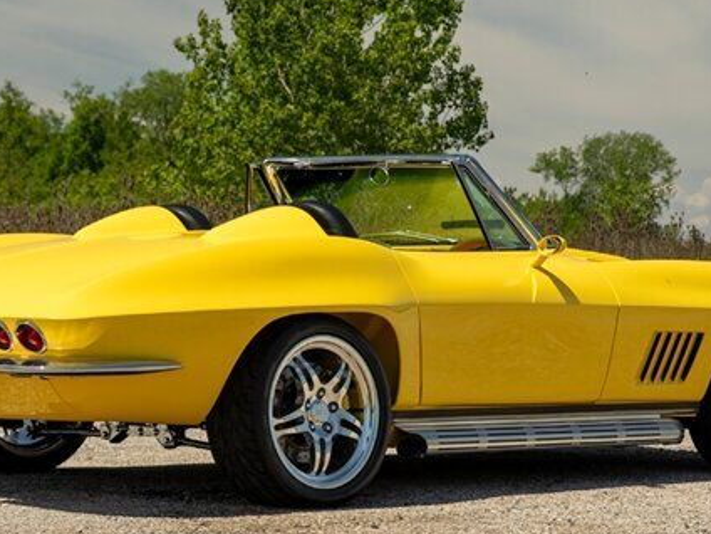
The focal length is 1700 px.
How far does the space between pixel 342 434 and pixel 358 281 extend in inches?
23.1

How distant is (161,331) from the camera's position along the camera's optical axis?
5.95m

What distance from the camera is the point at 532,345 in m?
7.11

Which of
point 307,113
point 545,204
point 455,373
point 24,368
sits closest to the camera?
point 24,368

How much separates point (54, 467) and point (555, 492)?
2392mm

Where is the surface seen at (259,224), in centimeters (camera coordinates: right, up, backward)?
(-38, 17, -665)

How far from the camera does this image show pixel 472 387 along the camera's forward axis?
6.94m

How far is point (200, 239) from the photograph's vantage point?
6513mm

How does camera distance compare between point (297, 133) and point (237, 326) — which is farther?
point (297, 133)

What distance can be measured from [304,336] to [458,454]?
2581mm

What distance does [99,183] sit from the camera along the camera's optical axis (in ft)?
254

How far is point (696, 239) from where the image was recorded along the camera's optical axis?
24.0 metres

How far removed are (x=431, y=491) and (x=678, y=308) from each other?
147 centimetres

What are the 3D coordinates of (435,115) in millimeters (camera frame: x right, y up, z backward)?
(2133, 4066, -45738)

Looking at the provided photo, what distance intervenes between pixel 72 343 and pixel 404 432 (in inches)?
61.0

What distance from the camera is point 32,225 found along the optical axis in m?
20.4

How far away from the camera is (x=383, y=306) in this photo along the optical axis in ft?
21.4

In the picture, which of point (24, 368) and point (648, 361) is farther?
point (648, 361)

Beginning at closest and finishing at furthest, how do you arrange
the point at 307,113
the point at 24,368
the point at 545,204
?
the point at 24,368 < the point at 545,204 < the point at 307,113

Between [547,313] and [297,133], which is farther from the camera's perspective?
[297,133]

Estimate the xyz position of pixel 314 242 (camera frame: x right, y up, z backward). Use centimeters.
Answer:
(-16, 9, -647)

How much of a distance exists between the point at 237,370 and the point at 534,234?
183 centimetres

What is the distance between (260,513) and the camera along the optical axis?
6277mm
